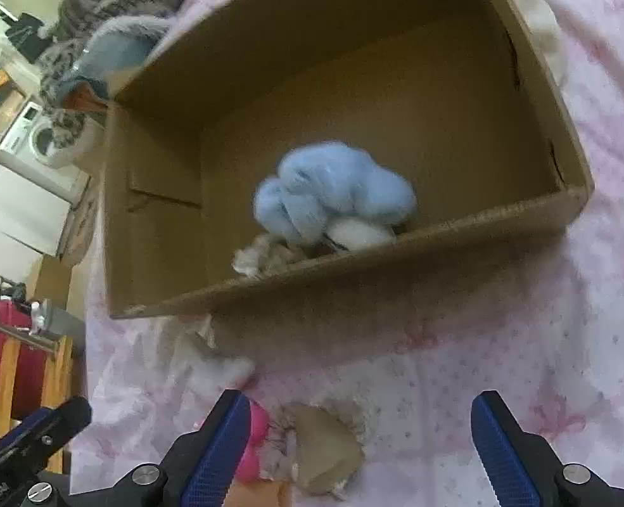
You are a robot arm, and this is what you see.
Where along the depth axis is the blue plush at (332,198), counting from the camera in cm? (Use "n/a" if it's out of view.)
20.5 centimetres
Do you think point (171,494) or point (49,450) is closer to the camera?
Point (171,494)
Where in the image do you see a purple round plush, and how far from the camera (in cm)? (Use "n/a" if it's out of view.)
n/a
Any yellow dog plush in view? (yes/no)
No
